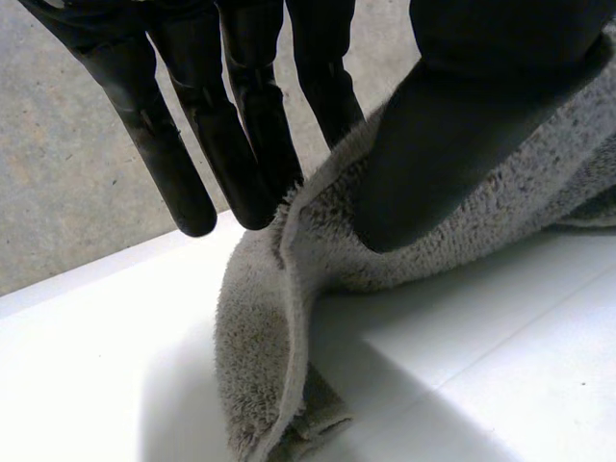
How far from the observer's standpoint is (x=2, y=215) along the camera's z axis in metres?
0.509

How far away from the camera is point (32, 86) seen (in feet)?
1.647

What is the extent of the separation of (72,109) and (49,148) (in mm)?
64

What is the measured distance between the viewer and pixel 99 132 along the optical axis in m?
0.543

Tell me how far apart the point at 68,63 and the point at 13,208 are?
214 mm

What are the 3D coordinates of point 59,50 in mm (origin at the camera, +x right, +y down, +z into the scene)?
(-340, -250, 509)

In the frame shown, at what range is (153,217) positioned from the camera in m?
0.589

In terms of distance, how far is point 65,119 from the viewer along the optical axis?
1.718 ft

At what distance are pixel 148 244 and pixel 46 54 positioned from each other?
0.945ft

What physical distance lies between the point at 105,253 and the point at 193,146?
0.694 feet

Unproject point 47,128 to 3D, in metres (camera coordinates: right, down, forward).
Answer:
(-0.360, -0.146, 0.516)

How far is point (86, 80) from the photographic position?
526mm

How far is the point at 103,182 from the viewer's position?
55.4 centimetres

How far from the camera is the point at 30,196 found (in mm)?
519

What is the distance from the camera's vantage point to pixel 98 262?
21.32 inches

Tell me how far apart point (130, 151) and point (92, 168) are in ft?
0.189

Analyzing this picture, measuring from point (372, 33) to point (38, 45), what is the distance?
1.756 ft

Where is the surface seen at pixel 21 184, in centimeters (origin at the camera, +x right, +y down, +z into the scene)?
(-39.4, -6.8, 51.3)
